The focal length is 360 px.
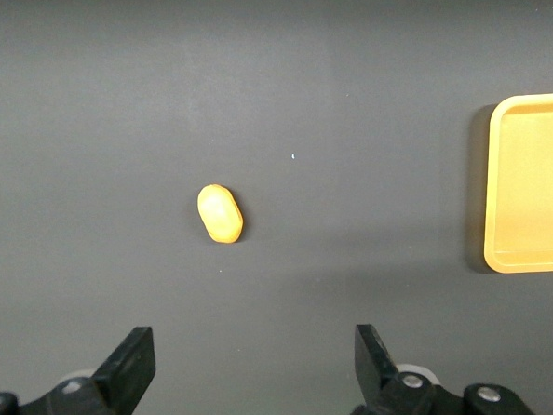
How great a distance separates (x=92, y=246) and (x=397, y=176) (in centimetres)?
50.8

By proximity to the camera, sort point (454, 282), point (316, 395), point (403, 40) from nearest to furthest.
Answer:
point (403, 40)
point (454, 282)
point (316, 395)

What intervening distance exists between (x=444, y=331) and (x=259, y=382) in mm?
330

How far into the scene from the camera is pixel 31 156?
575 mm

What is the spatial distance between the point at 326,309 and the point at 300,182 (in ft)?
0.71

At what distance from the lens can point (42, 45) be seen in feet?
1.79

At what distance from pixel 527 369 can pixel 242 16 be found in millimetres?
739

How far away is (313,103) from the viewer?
0.55 metres

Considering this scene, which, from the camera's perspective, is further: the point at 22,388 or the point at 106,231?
the point at 22,388

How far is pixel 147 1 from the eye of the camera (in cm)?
53.2

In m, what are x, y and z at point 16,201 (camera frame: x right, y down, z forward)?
(-0.426, -0.010, 0.588)

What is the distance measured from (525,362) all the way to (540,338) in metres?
0.05

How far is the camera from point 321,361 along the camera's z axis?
24.23 inches

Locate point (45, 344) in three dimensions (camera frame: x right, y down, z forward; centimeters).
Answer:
(-40.9, 24.2, 62.9)

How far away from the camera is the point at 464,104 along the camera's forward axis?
0.54 metres

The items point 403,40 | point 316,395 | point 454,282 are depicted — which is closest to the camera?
point 403,40

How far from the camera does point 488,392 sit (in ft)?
0.32

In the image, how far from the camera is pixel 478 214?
56.4 cm

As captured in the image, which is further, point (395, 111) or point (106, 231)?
point (106, 231)

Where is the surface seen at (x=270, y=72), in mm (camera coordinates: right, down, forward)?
(-9, -202, 542)

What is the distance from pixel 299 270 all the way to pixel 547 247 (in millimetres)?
396

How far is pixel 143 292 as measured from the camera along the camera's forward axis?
1.990ft
